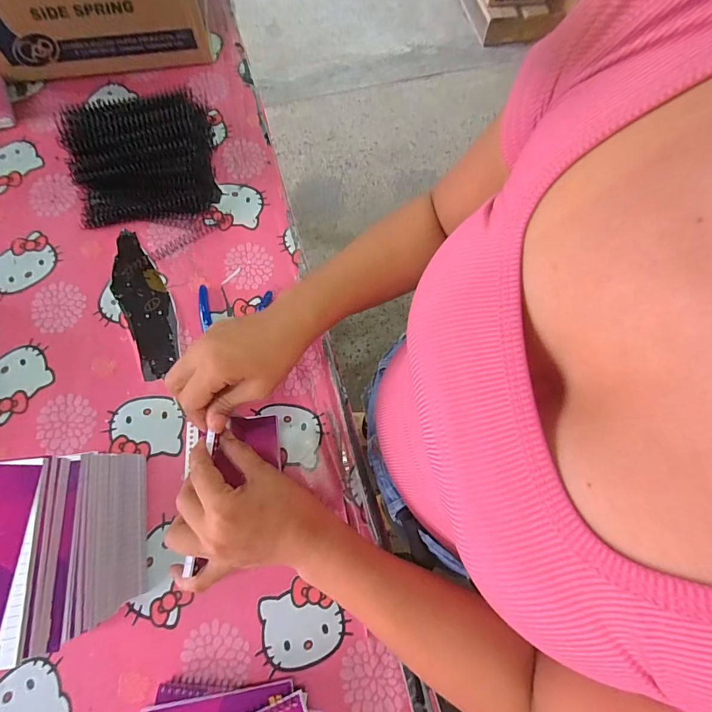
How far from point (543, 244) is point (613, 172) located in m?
0.035

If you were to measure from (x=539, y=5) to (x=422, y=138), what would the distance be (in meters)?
0.886

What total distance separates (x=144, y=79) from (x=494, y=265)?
673 mm

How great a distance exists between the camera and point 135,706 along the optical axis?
352 millimetres

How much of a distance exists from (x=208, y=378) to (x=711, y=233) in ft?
0.918

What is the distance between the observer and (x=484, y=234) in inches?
8.37

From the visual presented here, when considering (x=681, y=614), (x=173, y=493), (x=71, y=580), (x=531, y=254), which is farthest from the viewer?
(x=173, y=493)

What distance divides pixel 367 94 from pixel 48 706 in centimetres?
210.4

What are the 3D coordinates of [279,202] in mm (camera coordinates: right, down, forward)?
(-105, -210, 535)

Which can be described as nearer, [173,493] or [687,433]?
[687,433]

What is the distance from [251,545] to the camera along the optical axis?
276 millimetres

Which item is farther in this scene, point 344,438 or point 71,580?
point 344,438

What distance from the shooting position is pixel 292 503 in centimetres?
28.2

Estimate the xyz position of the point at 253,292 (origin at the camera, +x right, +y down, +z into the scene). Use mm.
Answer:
(-128, -79, 488)

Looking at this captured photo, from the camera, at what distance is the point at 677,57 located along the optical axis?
145 millimetres

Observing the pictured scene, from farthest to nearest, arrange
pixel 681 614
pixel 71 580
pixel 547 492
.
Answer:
pixel 71 580, pixel 547 492, pixel 681 614

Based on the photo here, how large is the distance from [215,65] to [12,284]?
0.435 m

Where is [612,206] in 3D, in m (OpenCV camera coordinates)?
(0.101, -0.058, 0.153)

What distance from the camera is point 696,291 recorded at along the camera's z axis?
134mm

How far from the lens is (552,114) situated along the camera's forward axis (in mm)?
190

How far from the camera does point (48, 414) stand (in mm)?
434

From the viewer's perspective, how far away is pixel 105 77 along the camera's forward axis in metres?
0.592
